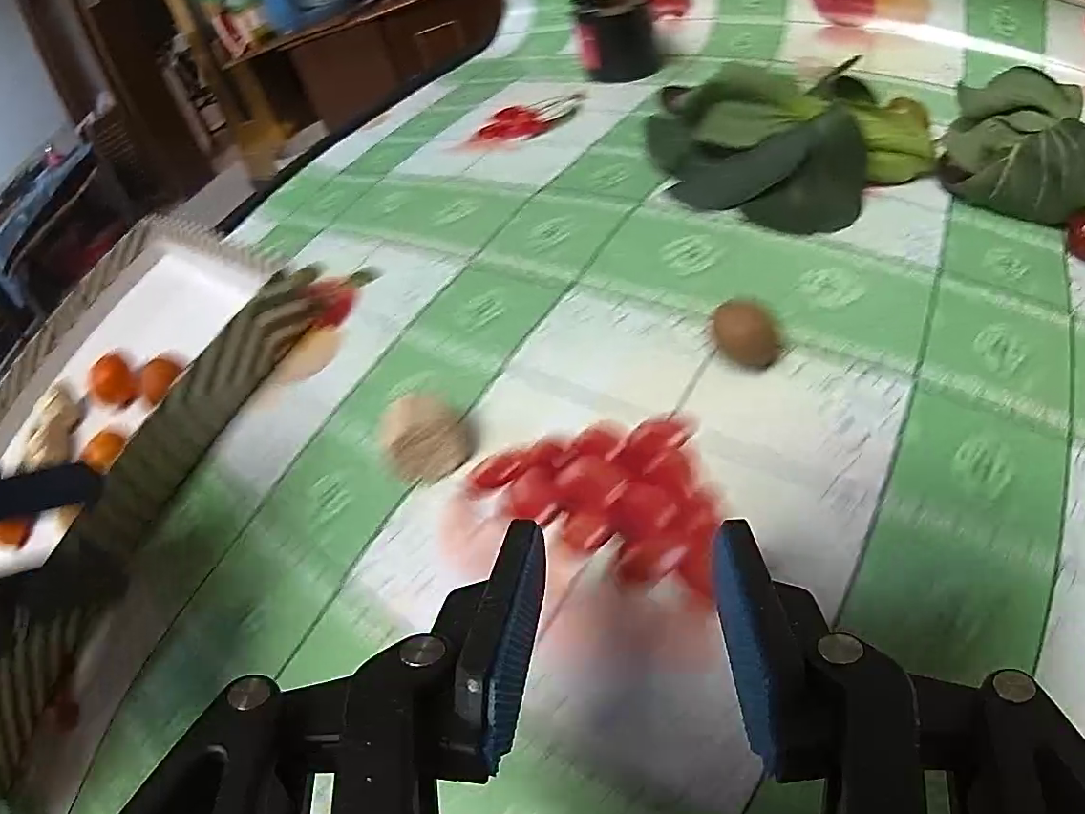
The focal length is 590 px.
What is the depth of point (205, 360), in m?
0.20
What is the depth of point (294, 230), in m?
0.33
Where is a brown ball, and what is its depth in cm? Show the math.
Pixel: (744, 329)
Endpoints: (729, 300), (763, 368)
Apparent size = sqrt((763 - 729)^2 + (368 - 300)^2) = 76 px
Real size: about 2.4 cm
Depth = focal length * real size / apparent size = 590 * 2.4 / 76 = 18.6 cm
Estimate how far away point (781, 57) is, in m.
0.36
